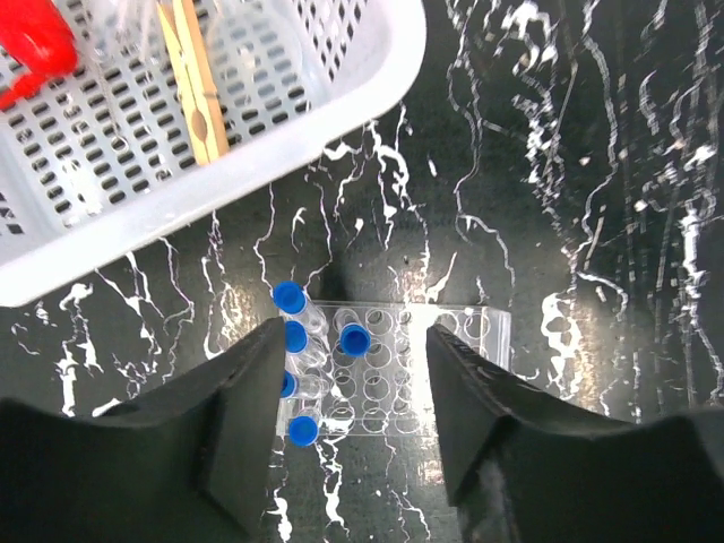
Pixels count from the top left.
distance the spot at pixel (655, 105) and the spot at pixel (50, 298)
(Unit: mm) 411mm.
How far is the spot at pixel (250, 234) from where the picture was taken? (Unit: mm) 278mm.
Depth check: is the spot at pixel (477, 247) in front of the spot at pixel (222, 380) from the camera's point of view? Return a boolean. False
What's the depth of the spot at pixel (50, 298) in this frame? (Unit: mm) 272mm.
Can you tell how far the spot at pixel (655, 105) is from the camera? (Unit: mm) 291mm.
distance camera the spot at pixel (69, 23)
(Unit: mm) 262mm.
